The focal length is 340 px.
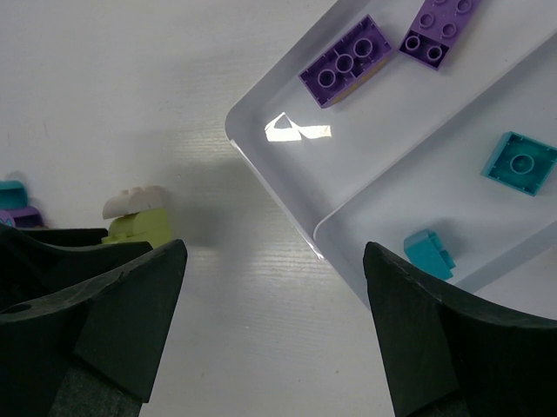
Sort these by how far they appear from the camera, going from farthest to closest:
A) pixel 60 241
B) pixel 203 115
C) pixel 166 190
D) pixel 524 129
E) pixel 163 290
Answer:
pixel 166 190
pixel 203 115
pixel 60 241
pixel 524 129
pixel 163 290

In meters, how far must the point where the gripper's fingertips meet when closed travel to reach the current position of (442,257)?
0.14

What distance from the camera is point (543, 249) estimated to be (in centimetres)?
22.8

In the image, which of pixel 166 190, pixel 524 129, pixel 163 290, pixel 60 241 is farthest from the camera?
pixel 166 190

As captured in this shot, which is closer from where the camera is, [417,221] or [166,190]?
[417,221]

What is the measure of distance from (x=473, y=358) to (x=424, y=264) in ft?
0.60

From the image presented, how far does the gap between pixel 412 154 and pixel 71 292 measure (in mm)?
233

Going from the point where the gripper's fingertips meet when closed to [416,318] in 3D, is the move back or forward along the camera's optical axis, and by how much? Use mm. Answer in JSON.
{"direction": "back", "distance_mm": 61}

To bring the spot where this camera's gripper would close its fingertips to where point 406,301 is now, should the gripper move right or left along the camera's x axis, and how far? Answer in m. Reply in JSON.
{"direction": "right", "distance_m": 0.039}

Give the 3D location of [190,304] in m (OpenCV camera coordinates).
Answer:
(-0.097, 0.100, 0.348)

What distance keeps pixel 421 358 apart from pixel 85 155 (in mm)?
389

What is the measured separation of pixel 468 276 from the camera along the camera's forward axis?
0.25 meters

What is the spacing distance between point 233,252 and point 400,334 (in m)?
0.24

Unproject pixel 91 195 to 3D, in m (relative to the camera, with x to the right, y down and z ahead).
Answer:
(-0.213, -0.013, 0.373)

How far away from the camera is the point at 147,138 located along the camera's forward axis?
1.105 feet

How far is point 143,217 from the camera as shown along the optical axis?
0.31m

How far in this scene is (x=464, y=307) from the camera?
0.08m

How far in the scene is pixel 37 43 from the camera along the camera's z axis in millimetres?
368

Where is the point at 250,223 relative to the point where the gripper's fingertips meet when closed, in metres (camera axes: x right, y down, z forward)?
(-0.027, -0.003, 0.163)

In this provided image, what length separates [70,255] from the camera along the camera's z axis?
0.21 metres

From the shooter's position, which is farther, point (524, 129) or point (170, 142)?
point (170, 142)

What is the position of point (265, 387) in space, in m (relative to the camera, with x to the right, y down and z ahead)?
(-0.020, 0.177, 0.332)

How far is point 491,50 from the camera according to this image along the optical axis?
0.752ft

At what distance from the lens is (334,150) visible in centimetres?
27.5

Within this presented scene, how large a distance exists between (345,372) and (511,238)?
17.5 centimetres

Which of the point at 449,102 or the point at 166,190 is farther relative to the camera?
the point at 166,190

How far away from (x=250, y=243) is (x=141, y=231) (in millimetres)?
99
